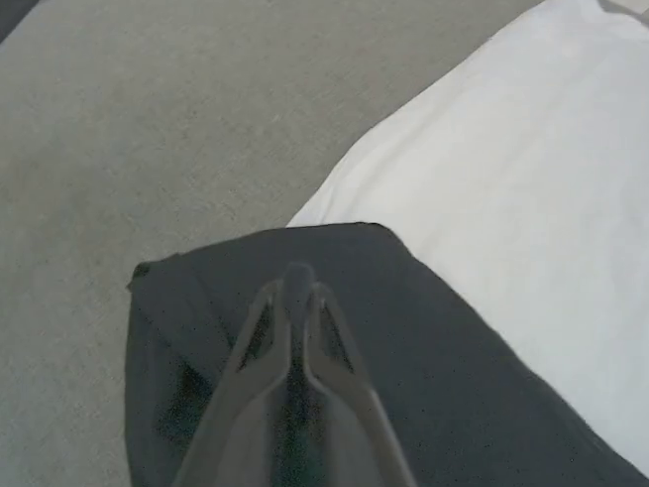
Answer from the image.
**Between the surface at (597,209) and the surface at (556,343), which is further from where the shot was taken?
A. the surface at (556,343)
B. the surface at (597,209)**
B

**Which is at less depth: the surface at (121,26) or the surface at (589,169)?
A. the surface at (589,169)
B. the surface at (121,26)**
A

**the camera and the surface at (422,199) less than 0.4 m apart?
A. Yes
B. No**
A

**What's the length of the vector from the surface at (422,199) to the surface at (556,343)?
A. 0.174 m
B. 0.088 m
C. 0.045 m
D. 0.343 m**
B

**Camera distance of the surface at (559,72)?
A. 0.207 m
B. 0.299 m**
B

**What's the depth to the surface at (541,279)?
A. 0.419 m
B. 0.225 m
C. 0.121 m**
B

